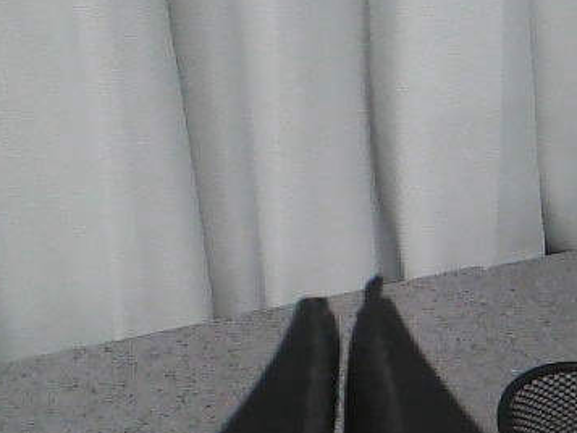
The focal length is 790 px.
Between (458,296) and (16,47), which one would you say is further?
(458,296)

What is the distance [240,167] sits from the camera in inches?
23.06

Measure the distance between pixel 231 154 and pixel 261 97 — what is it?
0.055m

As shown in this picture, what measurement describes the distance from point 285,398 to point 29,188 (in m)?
0.499

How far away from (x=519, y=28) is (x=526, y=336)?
0.735 ft

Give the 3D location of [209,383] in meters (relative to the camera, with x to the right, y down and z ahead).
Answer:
(-0.051, 0.109, 0.549)

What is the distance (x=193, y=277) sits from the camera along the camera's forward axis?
0.591 m

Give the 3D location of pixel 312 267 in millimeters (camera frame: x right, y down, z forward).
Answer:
(19, 39, 620)

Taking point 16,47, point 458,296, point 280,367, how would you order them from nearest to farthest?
1. point 280,367
2. point 16,47
3. point 458,296

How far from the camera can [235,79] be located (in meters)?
0.553

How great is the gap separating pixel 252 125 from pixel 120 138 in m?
0.095

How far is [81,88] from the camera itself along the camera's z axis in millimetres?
520

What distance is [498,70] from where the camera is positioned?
56.6 centimetres

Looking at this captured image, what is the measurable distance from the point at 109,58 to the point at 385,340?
16.28 inches

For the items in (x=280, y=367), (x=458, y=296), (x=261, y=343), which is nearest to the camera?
(x=280, y=367)

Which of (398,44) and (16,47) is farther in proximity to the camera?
(398,44)

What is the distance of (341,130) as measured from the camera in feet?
1.913

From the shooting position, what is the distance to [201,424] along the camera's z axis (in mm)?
516

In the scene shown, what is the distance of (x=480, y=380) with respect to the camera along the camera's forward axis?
541mm

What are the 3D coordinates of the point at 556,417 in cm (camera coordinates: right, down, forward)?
(13.3, 9.9, 40.2)

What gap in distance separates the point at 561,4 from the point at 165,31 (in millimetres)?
321

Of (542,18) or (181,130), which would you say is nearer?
(181,130)

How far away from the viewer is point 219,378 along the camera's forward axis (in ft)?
1.817
